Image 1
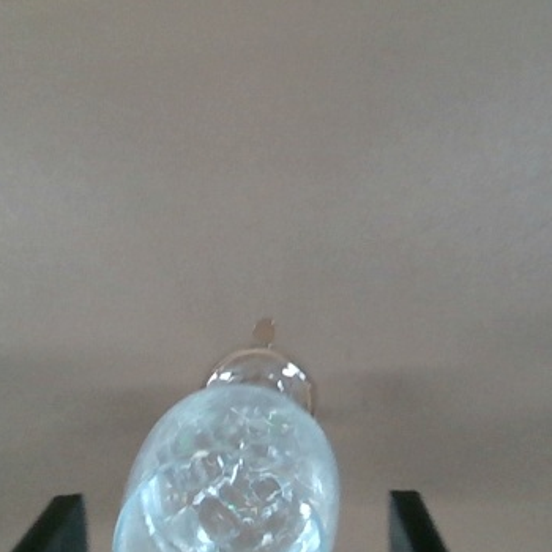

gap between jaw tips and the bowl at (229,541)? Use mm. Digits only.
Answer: 24
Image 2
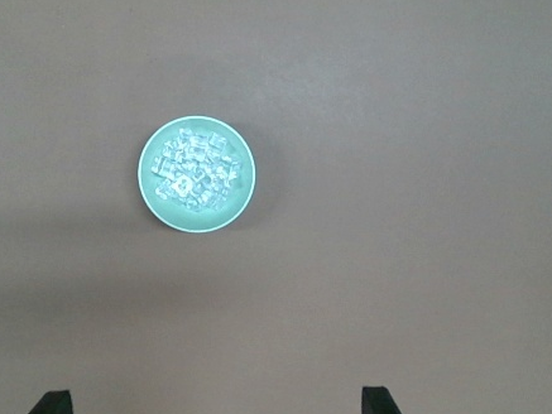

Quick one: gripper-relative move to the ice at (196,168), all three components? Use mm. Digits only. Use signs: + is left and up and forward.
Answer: (50, 71, 434)
